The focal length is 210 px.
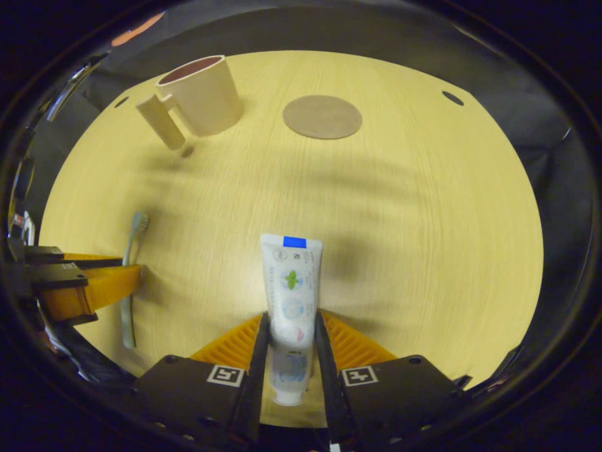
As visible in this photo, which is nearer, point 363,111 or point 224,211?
point 224,211

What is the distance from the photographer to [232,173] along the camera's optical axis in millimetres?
176

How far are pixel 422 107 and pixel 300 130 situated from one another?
0.210m

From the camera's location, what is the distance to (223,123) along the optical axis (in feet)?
0.603

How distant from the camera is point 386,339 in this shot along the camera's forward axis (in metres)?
0.135

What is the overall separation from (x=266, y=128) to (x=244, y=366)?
0.754ft

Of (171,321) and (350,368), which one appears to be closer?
(350,368)

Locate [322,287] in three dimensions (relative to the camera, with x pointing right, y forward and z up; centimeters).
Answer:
(1.7, 14.8, -5.4)

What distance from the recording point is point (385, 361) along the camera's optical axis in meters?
0.064

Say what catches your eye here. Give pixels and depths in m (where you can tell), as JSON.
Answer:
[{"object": "toothbrush", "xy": [127, 324]}, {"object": "toothpaste", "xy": [289, 302], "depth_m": 0.120}]

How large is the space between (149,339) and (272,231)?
0.186 meters

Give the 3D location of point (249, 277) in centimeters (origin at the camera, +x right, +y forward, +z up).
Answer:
(-4.1, 15.0, -4.6)

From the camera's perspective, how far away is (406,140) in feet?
0.618

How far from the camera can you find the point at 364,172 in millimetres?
175

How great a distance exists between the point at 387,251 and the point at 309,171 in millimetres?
104

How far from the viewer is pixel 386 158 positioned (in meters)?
0.180

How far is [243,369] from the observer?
0.062 meters

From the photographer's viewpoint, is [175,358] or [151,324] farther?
[151,324]
